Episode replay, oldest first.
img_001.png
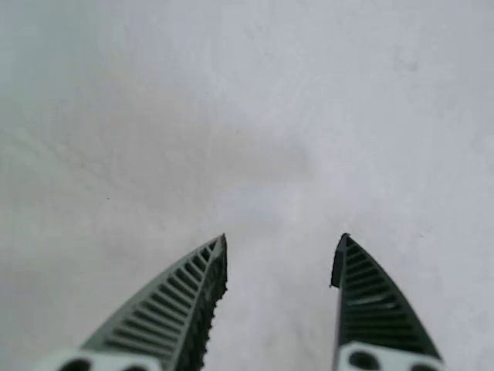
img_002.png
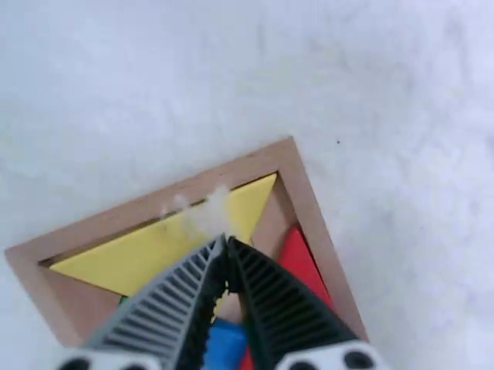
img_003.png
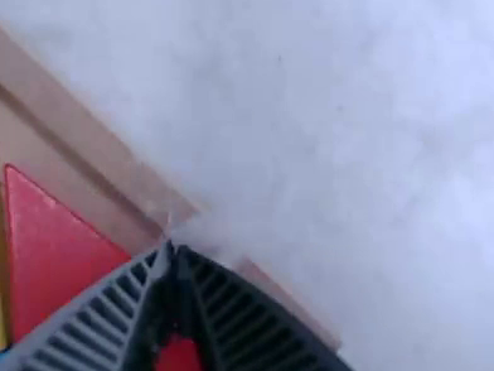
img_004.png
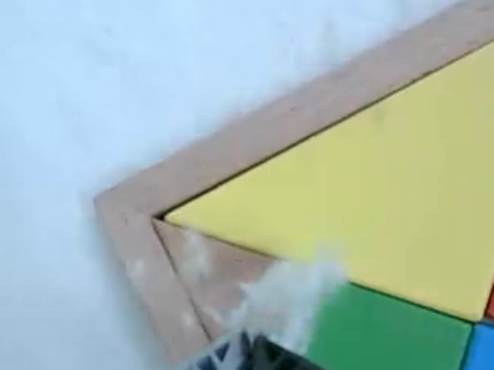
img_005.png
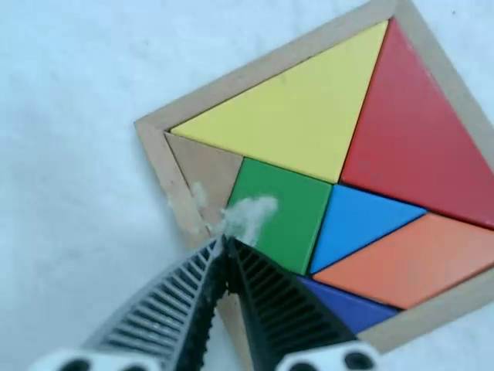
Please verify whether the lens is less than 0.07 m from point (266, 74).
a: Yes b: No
b
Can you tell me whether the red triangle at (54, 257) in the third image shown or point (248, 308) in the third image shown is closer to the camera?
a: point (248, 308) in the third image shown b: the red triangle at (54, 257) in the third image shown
a
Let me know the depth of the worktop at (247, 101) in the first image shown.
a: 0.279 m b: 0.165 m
b
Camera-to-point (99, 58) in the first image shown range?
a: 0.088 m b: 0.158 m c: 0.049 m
b
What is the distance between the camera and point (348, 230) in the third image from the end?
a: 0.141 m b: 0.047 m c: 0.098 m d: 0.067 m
a
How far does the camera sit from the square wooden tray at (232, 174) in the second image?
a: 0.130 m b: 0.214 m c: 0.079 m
a
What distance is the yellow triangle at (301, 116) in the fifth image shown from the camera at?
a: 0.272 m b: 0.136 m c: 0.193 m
b
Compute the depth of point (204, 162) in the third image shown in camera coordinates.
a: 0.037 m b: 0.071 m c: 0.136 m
c
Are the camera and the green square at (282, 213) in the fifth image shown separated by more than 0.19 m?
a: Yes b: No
b
